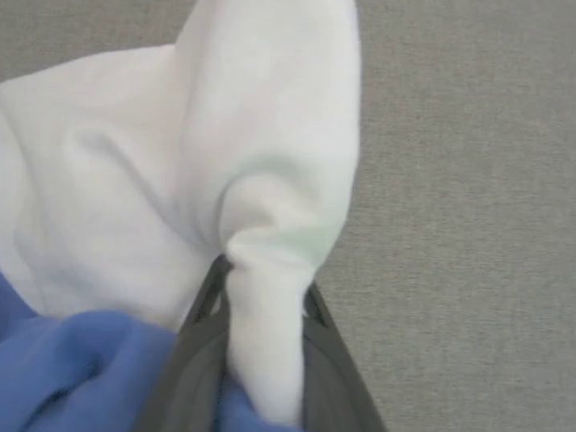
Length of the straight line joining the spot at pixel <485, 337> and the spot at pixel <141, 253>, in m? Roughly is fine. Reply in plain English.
Measured point to point, the spot at pixel <485, 337> and the spot at pixel <141, 253> are 0.15 meters apart.

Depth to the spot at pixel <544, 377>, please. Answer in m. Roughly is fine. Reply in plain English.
Measured from the camera, the spot at pixel <544, 377> is 0.18 meters away.

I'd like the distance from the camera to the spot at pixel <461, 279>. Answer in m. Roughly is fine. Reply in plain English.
In camera coordinates, the spot at pixel <461, 279> has a depth of 0.18 meters.

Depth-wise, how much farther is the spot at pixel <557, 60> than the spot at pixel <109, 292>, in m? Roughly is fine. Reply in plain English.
Compared with the spot at pixel <109, 292>, the spot at pixel <557, 60> is farther from the lens by 0.11 meters.

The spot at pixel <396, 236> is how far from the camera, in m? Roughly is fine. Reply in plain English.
Along the camera's viewing axis, the spot at pixel <396, 236> is 0.18 meters out.

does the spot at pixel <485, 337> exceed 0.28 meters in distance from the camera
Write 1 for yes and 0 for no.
0

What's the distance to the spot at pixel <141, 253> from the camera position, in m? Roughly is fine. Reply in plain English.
From the lens, the spot at pixel <141, 253> is about 0.11 meters away.

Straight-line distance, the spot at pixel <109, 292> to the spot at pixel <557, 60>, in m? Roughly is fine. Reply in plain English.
distance from the spot at pixel <109, 292> to the spot at pixel <557, 60> is roughly 0.25 meters

